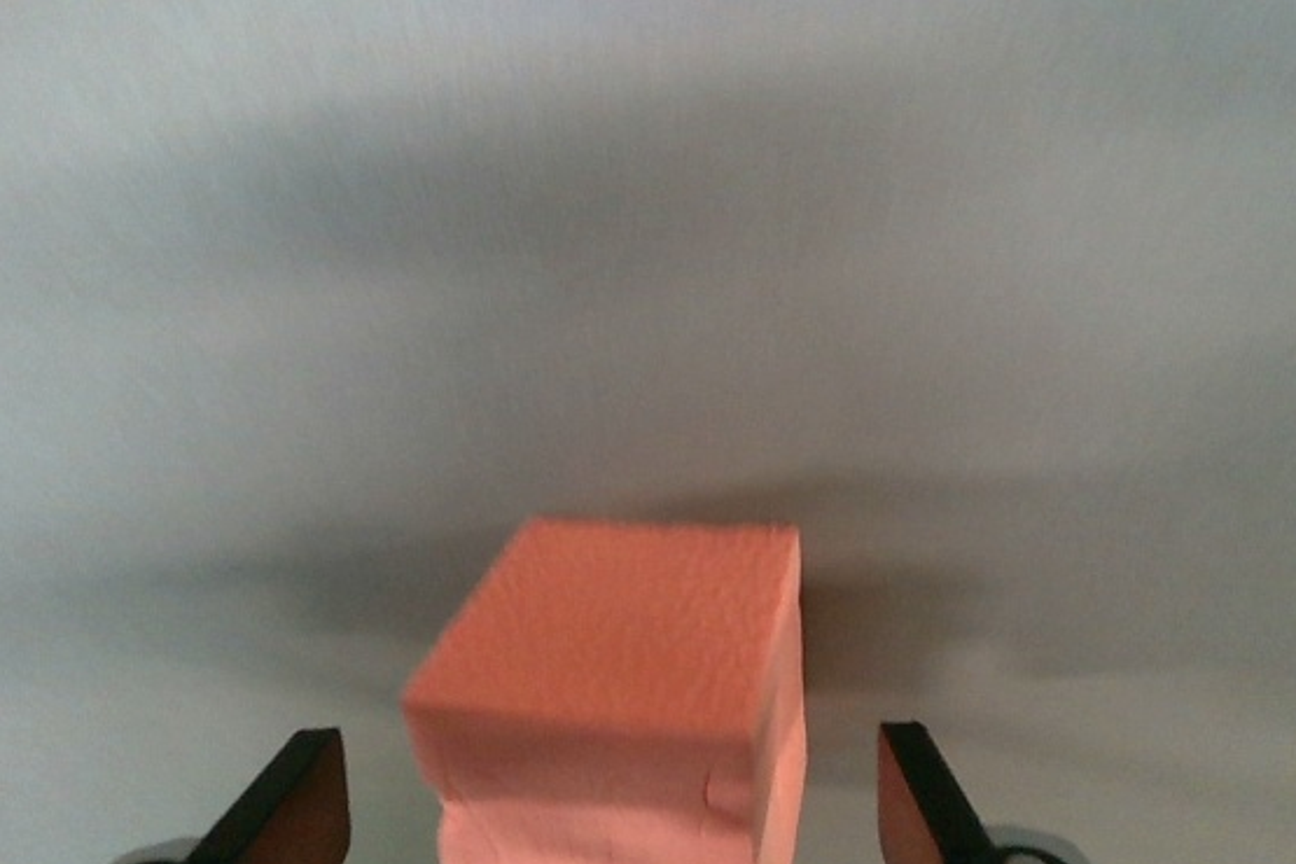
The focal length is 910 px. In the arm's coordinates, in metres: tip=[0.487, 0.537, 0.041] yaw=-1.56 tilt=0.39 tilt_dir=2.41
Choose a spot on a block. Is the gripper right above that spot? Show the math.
Block: at (622, 760)
Where the gripper would land: (614, 741)
Error right in the picture ≈ 0.007 m
Error up in the picture ≈ 0.013 m (as if seen from straight overhead; perspective puts the point's pixel below the landing spot)
Picture right, in the arm's axes = (cos(yaw), sin(yaw)) = (cos(-1.56), sin(-1.56)) = (0.011, -1.000)
Picture up, in the arm's axes = (-sin(yaw), cos(yaw)) = (1.000, 0.011)
Move = error right × picture right + error up × picture up = 0.007 × (0.011, -1.000) + 0.013 × (1.000, 0.011) = (0.013, -0.007) m
Target = tip + move = (0.487, 0.537) + (0.013, -0.007) = (0.500, 0.530) m
Length of the move = √(0.013² + (-0.007)²) = 0.015 m
Lined up (within 0.02 m)? 0.015 < 0.02, so yes
